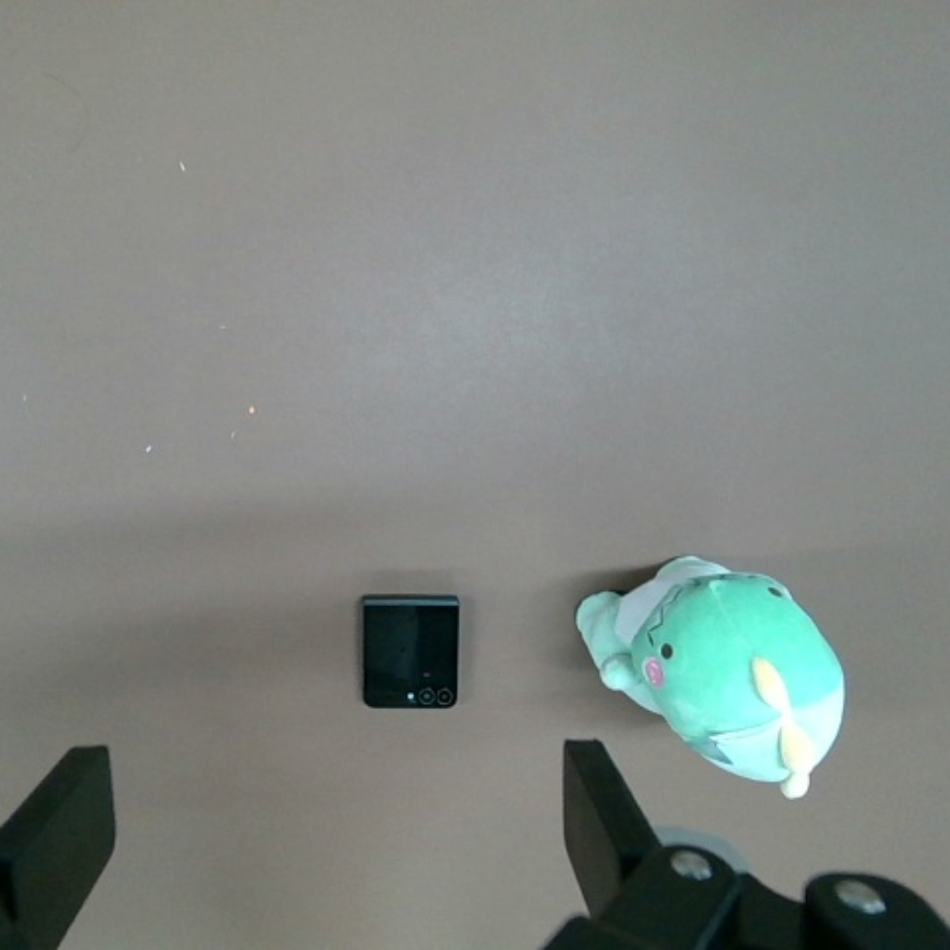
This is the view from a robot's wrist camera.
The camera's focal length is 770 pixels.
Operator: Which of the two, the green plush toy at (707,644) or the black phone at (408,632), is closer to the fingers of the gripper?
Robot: the green plush toy
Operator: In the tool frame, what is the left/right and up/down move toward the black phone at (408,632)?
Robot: right by 0.029 m and down by 0.099 m
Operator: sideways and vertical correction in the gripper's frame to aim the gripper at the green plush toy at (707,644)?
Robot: right by 0.181 m and down by 0.055 m
